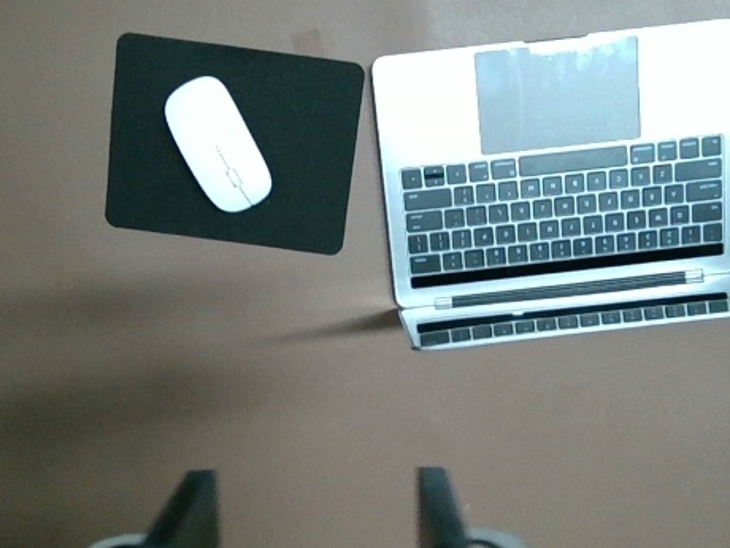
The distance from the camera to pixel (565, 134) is 513 mm.
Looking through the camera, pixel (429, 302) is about 538 mm away.
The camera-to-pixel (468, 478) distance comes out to 575 mm.
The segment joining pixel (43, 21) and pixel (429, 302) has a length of 397 mm.
